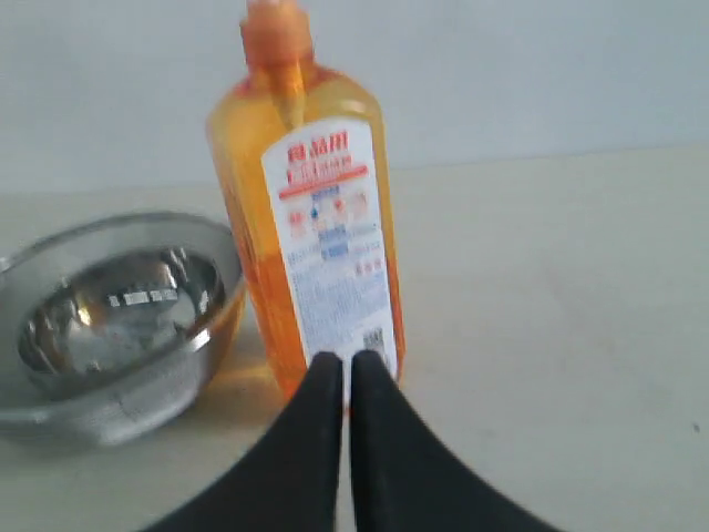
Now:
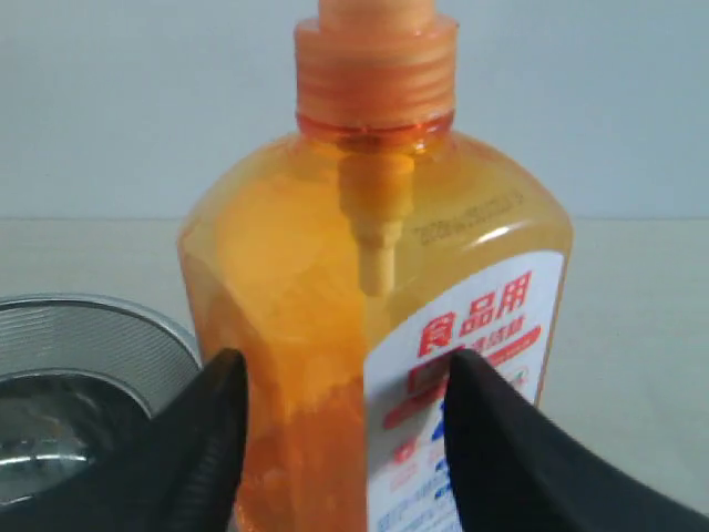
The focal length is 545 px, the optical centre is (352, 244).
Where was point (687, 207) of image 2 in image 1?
[603, 147]
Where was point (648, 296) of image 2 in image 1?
[554, 207]
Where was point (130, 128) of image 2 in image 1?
[180, 118]
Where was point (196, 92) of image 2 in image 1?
[226, 87]
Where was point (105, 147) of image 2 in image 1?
[164, 134]
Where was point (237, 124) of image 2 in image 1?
hidden
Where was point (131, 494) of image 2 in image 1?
on the gripper
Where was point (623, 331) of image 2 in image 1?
[527, 228]
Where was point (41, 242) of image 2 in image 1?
[122, 206]
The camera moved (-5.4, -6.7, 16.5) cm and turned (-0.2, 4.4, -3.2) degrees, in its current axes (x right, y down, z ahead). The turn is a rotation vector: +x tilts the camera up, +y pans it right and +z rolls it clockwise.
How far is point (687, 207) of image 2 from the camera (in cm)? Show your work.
Same point in image 1: (603, 147)
Lens distortion: small
Without the rotation = (603, 147) rotated by (0.2, -4.4, 3.2) degrees = (559, 161)
Disparity in x = 559 - 687 = -128 px
Pixels from centre = 559 - 352 = 207 px
Depth = (focal length * move right - pixels from centre * move ahead) / disparity = (545 * (-5.4) - 207 * 16.5) / (-128) = (-2943 - 3415.5) / (-128) = -6358.5 / (-128) = 49.7 cm
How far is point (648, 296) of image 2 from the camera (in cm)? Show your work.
Same point in image 1: (554, 207)
Lens distortion: small
Without the rotation = (554, 207) rotated by (0.2, -4.4, 3.2) degrees = (509, 216)
Disparity in x = 509 - 648 = -139 px
Pixels from centre = 509 - 352 = 157 px
Depth = (focal length * move right - pixels from centre * move ahead) / disparity = (545 * (-5.4) - 157 * 16.5) / (-139) = (-2943 - 2590.5) / (-139) = -5533.5 / (-139) = 39.8 cm
